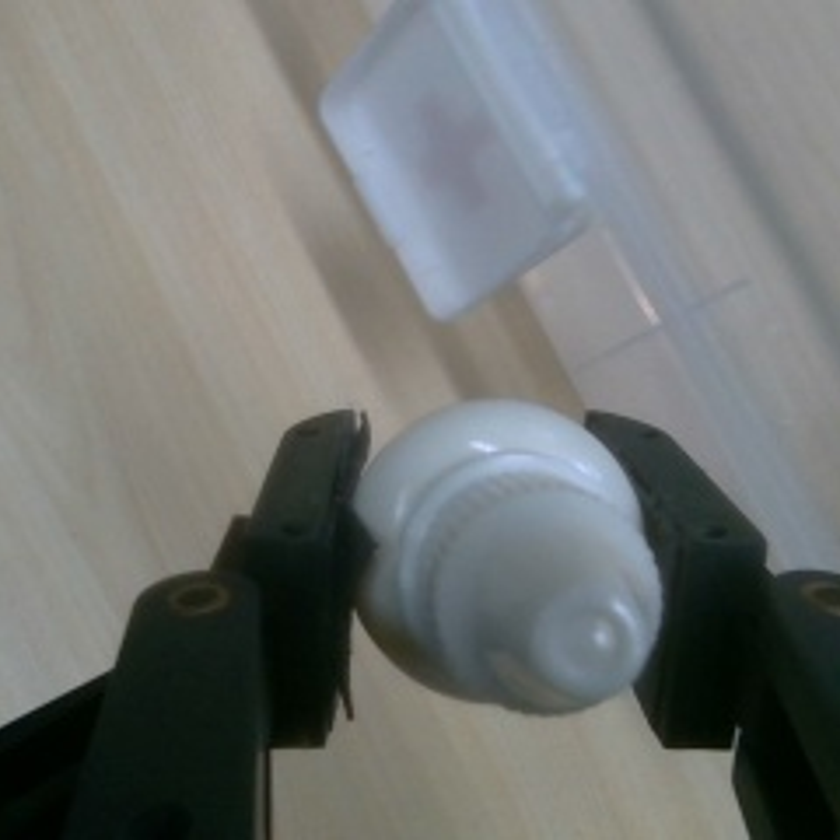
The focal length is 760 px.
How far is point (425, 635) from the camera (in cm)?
7.5
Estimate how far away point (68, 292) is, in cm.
24.5
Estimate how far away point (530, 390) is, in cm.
24.9
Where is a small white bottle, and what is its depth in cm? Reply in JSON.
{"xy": [509, 593], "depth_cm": 6.8}
